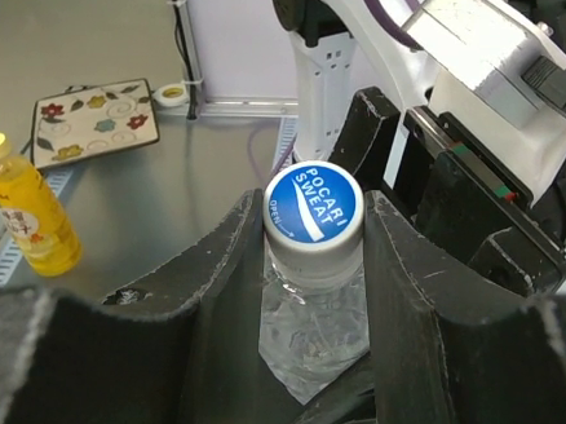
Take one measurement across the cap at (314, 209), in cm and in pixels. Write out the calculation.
True size ≈ 3.6 cm
Opposite edges: (314, 160), (314, 287)
Size in the image = 287 - 160 = 127 px
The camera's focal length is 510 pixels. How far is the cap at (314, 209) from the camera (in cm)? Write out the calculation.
Distance = focal length · true size / size in the image = 510 · 3.6 / 127 = 14.5 cm
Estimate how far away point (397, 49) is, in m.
0.344
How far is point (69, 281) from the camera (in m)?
0.686
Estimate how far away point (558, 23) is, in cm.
21.0
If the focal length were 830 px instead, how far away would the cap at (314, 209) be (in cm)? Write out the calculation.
Distance = focal length · true size / size in the image = 830 · 3.6 / 127 = 23.5 cm
